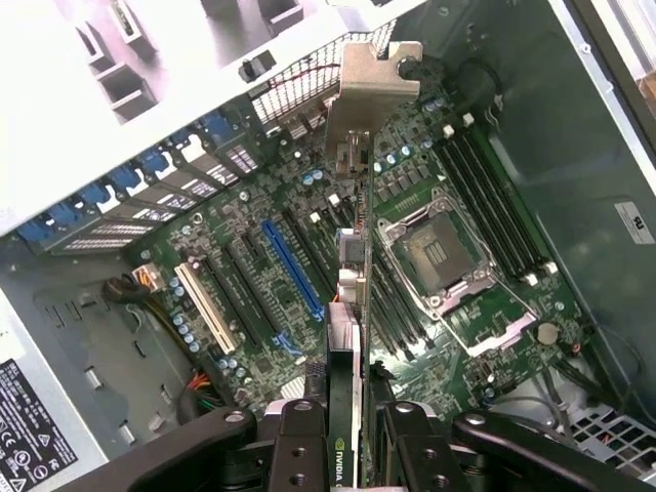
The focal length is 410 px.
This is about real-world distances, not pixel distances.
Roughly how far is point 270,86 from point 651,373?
1.190 ft

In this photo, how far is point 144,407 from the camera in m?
0.267

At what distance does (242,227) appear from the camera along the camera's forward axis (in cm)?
35.6

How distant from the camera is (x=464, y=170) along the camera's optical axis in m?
0.355

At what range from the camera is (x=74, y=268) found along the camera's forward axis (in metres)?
0.277

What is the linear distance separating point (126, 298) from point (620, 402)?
43.1 centimetres

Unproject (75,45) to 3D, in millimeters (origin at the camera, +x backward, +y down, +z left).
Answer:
(-366, -188, 231)

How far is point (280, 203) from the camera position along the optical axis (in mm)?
356

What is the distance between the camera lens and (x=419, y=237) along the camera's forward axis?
0.357 m

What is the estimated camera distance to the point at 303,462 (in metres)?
0.080

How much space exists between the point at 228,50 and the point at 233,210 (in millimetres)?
149

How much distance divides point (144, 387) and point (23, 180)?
23.6 centimetres

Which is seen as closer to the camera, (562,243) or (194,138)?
(194,138)

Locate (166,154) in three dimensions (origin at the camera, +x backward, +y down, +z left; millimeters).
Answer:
(-242, -58, 97)

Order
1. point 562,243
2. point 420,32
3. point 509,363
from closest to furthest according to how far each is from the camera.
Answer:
1. point 420,32
2. point 562,243
3. point 509,363

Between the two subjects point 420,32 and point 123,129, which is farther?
point 420,32

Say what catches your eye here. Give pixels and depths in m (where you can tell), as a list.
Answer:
- motherboard (246, 308): 0.356 m
- gpu (349, 318)

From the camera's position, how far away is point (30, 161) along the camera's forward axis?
365mm
